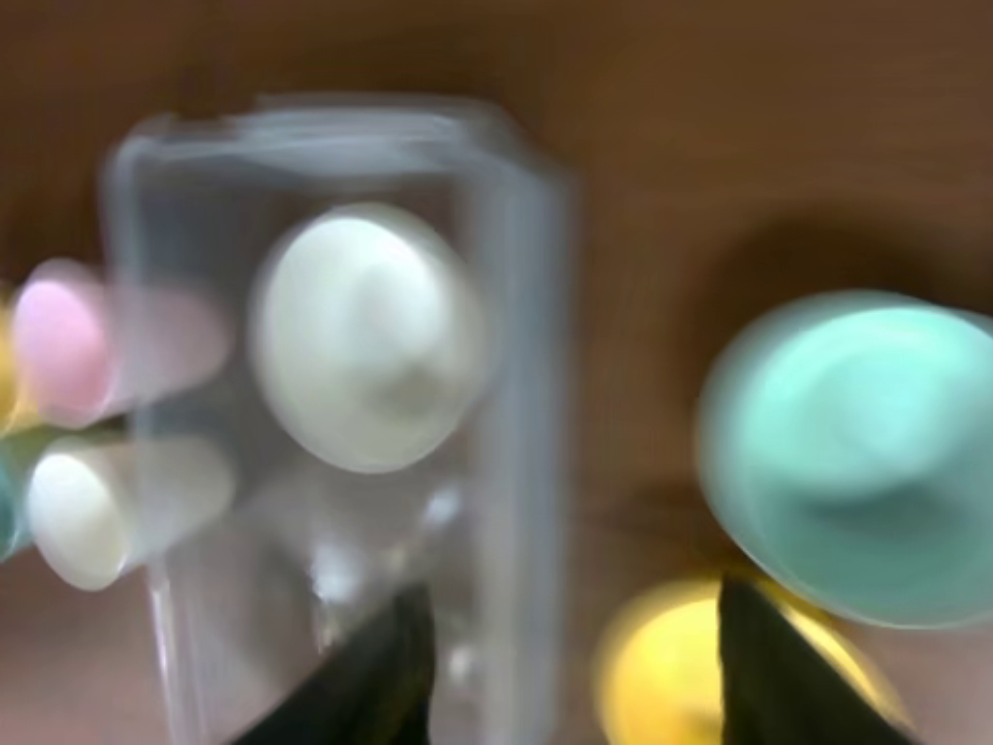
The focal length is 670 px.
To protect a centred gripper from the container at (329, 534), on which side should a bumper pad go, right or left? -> Left.
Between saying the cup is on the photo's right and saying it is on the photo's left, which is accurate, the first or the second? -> The second.
